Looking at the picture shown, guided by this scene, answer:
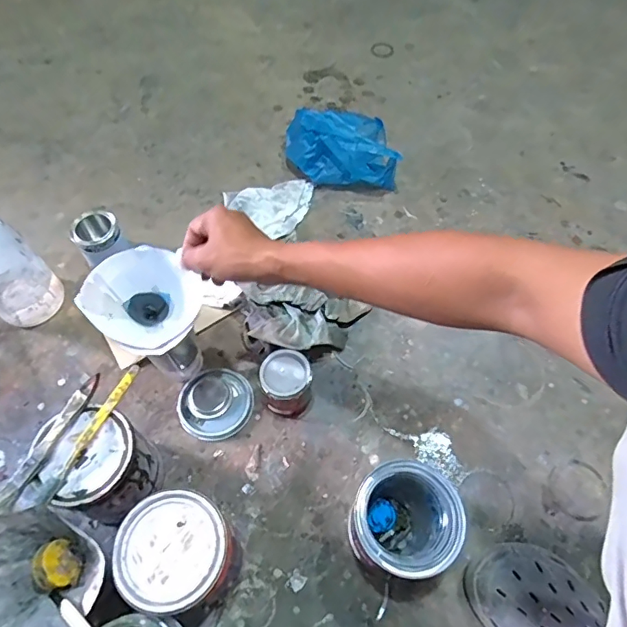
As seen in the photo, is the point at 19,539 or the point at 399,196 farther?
the point at 399,196

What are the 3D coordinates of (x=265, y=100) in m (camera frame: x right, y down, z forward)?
(-0.101, -0.443, 1.001)

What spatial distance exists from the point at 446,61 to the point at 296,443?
35.67 inches

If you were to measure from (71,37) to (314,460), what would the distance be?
1.08 metres

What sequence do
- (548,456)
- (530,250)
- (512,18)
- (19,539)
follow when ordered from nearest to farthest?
(530,250), (19,539), (548,456), (512,18)

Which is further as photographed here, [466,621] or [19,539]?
[466,621]

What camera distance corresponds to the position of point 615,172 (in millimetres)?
897

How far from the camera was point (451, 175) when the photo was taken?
0.89 meters

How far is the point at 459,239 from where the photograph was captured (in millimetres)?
372

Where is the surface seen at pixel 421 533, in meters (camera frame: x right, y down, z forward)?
(0.127, 0.258, 0.563)

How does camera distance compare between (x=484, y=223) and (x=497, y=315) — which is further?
(x=484, y=223)

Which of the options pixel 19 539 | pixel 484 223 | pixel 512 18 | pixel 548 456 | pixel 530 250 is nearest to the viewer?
pixel 530 250

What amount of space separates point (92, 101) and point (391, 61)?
645 millimetres

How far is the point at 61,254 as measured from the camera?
2.560 feet

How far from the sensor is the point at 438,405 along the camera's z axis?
0.67 metres

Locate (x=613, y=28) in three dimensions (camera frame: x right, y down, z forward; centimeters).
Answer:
(69.0, -65.6, 110.4)

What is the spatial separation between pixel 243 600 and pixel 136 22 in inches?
46.81

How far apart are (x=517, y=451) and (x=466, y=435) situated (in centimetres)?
6.8

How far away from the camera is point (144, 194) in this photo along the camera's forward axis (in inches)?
33.61

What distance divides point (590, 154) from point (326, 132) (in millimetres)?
537

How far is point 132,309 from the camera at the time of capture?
575 millimetres

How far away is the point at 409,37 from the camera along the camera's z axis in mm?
1100

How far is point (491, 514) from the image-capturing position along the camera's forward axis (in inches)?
23.55
